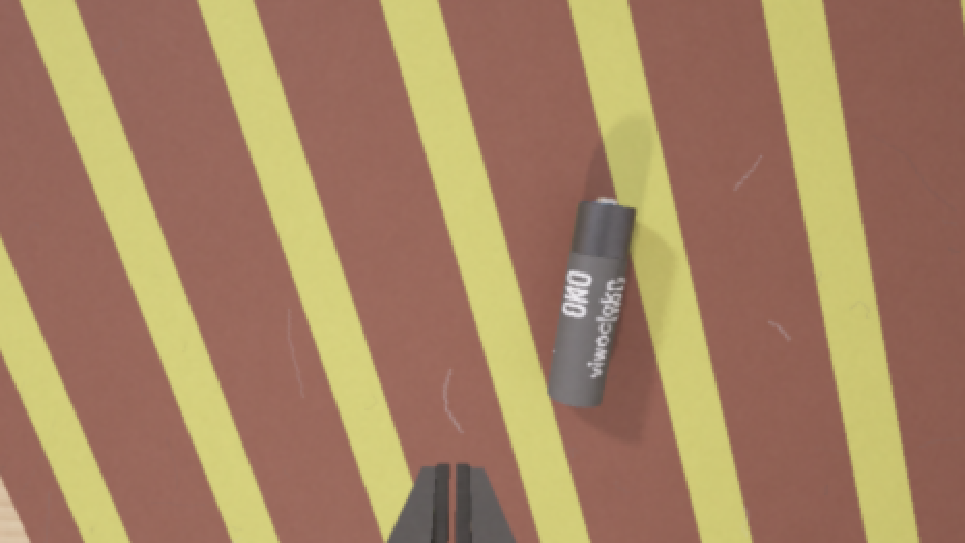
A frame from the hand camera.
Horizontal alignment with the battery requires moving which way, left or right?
right
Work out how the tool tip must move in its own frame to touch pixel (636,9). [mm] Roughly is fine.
right 44, then up 82, then forward 79
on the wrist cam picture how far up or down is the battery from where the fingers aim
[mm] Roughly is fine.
up 15
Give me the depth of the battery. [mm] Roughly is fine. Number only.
143
